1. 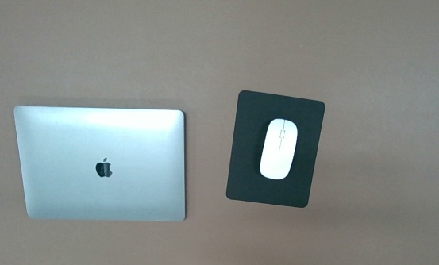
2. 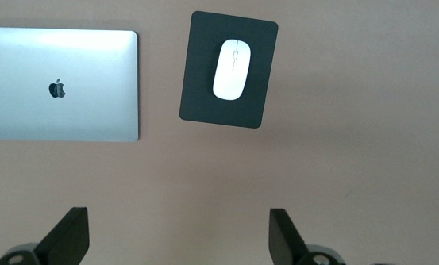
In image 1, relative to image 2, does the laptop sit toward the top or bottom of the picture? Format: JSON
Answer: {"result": "bottom"}
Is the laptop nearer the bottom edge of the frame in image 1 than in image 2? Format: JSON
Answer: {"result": "yes"}
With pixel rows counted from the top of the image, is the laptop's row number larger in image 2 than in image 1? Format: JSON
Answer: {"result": "no"}
